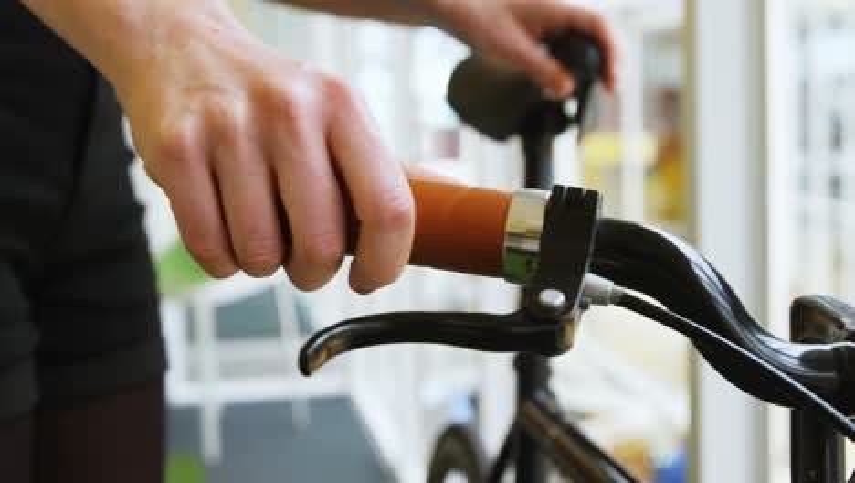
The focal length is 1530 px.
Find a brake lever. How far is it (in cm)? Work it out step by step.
Location: (494, 330)
Endpoints: (304, 374), (592, 249)
Apparent span = sqrt((592 - 304)^2 + (374 - 249)^2) = 314 px
True span: about 11.5 cm
Distance = focal length * true span / apparent span = 1530 * 11.5 / 314 = 56.0 cm
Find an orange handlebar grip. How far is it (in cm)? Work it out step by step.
Location: (459, 227)
Endpoints: (410, 185), (503, 257)
Apparent span = sqrt((503 - 410)^2 + (257 - 185)^2) = 118 px
True span: about 4.4 cm
Distance = focal length * true span / apparent span = 1530 * 4.4 / 118 = 57.1 cm
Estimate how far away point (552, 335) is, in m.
0.552
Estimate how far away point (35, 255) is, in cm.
86.1
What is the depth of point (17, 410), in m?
0.847
